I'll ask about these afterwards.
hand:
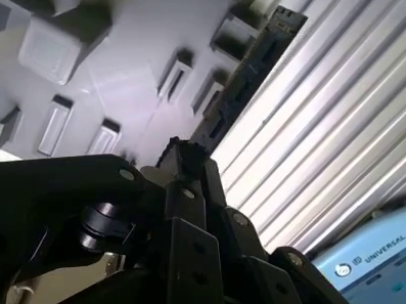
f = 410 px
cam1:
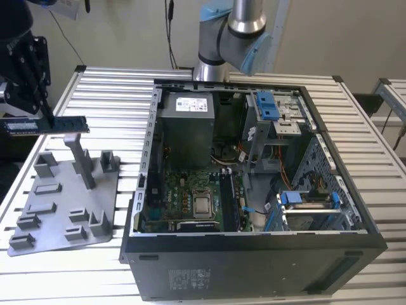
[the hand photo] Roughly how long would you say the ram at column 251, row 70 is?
Approximately 5.7 centimetres.
